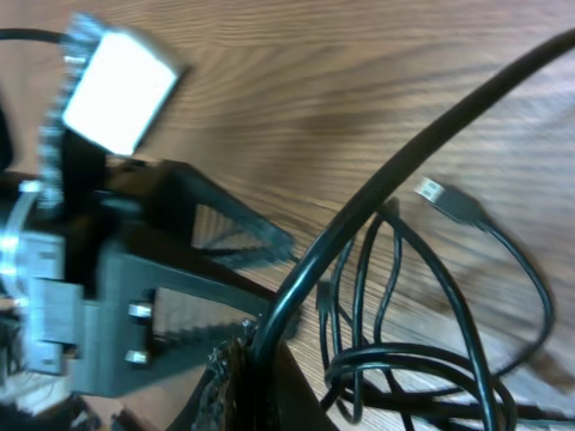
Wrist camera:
Input: What's the 3D distance point [12, 183] to point [319, 290]? Tell me briefly.
Output: Somewhere around 22.8 cm.
Input: Seen from the camera, which is farther off, point [492, 224] or point [12, 183]? Tell me briefly.
Output: It would be point [492, 224].
Input: Estimate how far from the lens point [42, 249] is. Tell me briefly.
Output: It's about 12.1 cm away.
Input: 7.1 cm — is point [65, 190] closer than that to the camera?
Output: no
Input: Guess how far point [110, 35] is from the lens. Tell me briefly.
Output: Looks like 12.4 cm.
Input: Can you tell if point [551, 23] is more than 48 cm away from the camera?
Output: no
Input: Give me the depth of point [319, 290]. Tell me briefly.
Output: Close to 31.8 cm.
Input: If you measured straight from point [551, 23] to point [65, 190] with a ruler, what would you get? Tell me briefly.
Output: About 25.7 cm.
